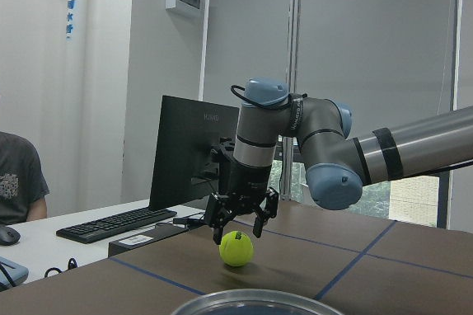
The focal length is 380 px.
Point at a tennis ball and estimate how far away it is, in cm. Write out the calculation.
Position in the image: (236, 248)
Edges: (218, 249), (253, 249)
Apparent size = 253 − 218 = 35 px
Actual size ≈ 6.9 cm
Distance from the camera = focal length × actual size / apparent size = 380 × 6.9 / 35 = 74.9 cm
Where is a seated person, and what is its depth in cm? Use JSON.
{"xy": [2, 172], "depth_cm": 150.3}
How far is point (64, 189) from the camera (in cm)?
245.9
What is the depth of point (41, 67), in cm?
245.1
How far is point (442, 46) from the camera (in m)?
2.20
